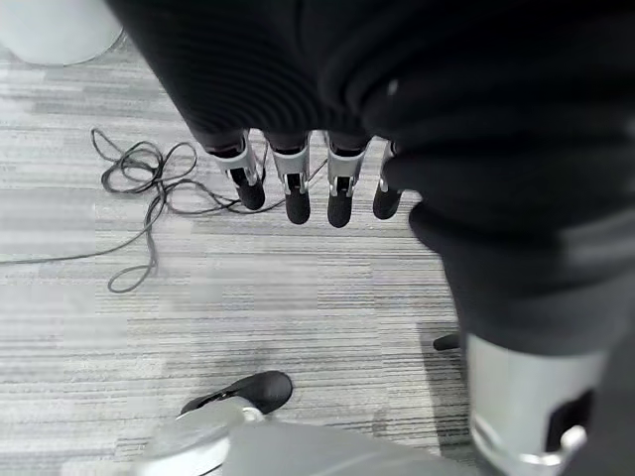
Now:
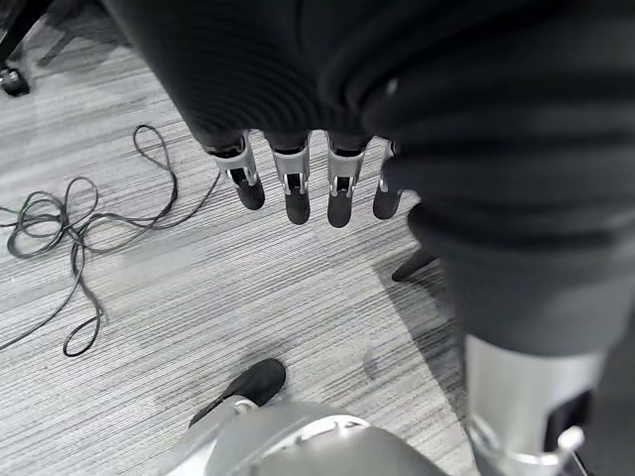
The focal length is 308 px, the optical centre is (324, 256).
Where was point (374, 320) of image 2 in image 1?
[399, 379]
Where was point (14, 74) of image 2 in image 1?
hidden
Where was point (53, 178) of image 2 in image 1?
[164, 136]
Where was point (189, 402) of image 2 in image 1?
[192, 380]
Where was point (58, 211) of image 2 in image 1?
[156, 165]
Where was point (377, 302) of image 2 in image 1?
[409, 362]
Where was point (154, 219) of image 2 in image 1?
[232, 202]
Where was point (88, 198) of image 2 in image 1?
[186, 164]
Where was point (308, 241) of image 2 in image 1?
[361, 274]
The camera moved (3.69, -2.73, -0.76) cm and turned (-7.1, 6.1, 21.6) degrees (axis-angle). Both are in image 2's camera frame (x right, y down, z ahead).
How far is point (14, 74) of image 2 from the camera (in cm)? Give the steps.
Same point in image 1: hidden, so can't triangulate
Depth: about 64.9 cm
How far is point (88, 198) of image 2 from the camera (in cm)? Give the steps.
Same point in image 1: (186, 164)
Lens distortion: small
Without the rotation = (186, 164) rotated by (7.1, -6.1, -21.6) degrees = (104, 185)
Disparity in x = 104 - 88 = 16 px
Pixels from centre = 104 - 324 = -220 px
Depth = (focal length * move right - pixels from centre * move ahead) / disparity = (308 * 3.69 - (-220) * (-0.76)) / 16 = (1136.52 - 167.2) / 16 = 969.32 / 16 = 60.6 cm
